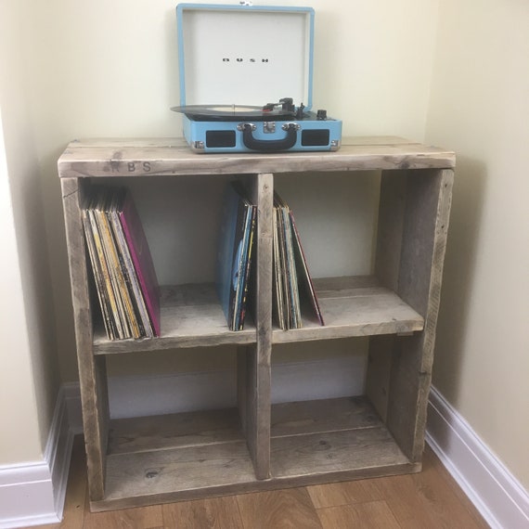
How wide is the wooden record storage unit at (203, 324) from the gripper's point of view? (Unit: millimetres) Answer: Around 1005 millimetres
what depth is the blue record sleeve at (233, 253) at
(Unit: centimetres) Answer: Around 198.4 centimetres
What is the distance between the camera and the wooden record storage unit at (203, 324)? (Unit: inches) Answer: Around 79.4 inches
